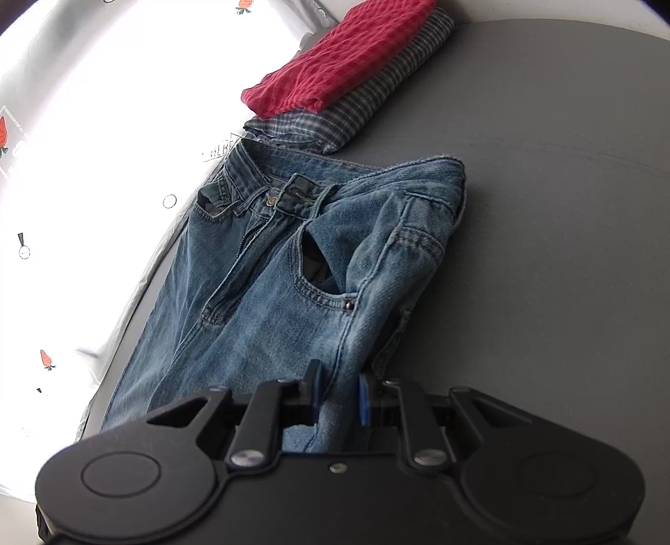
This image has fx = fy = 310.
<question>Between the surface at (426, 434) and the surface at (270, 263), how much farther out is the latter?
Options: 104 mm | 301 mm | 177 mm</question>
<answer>177 mm</answer>
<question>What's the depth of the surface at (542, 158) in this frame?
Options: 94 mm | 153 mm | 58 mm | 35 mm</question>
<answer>153 mm</answer>
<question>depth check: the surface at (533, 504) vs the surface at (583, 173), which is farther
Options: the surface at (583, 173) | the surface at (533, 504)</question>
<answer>the surface at (583, 173)</answer>
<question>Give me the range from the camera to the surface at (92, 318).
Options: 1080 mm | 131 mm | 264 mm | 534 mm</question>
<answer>534 mm</answer>
